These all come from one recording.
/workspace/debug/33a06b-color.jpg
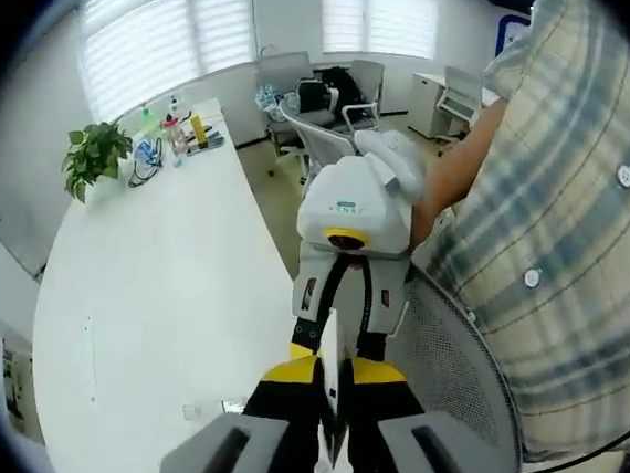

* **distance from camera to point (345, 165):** 13 centimetres
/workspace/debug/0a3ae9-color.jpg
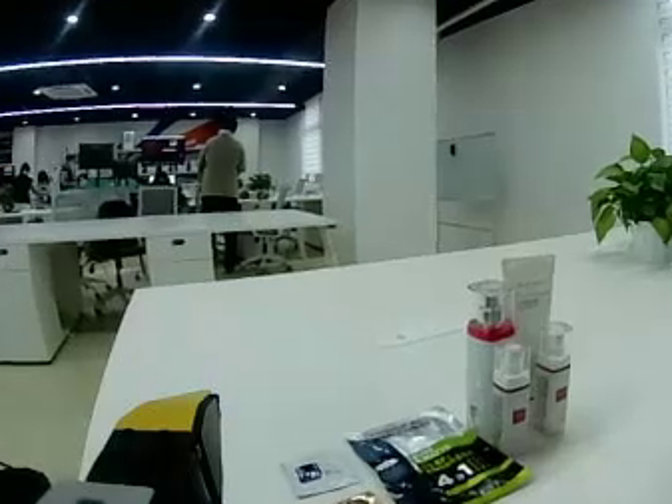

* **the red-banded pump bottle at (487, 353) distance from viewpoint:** 35 centimetres
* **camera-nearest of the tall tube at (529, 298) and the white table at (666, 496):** the white table
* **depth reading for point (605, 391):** 42 centimetres
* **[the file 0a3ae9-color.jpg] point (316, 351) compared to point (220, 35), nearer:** point (316, 351)
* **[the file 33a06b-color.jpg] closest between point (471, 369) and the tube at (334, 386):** the tube at (334, 386)
